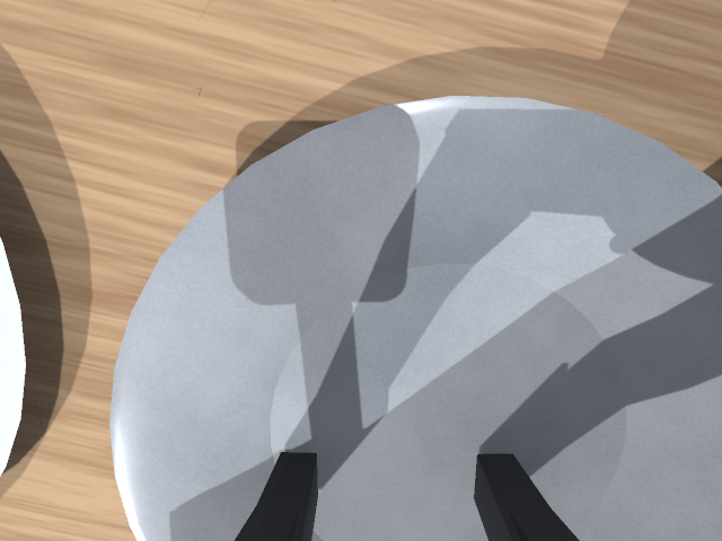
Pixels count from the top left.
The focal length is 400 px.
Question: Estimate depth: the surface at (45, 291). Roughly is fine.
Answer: ~12 centimetres

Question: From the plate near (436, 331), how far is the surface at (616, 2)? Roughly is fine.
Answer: ~9 centimetres

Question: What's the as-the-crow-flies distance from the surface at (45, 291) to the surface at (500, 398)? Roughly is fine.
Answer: ~13 centimetres

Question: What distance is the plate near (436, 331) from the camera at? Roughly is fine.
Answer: ~11 centimetres

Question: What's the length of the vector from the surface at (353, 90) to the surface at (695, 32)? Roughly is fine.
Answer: ~9 centimetres

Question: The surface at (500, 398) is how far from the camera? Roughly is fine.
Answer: ~12 centimetres

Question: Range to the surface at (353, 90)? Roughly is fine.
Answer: ~10 centimetres

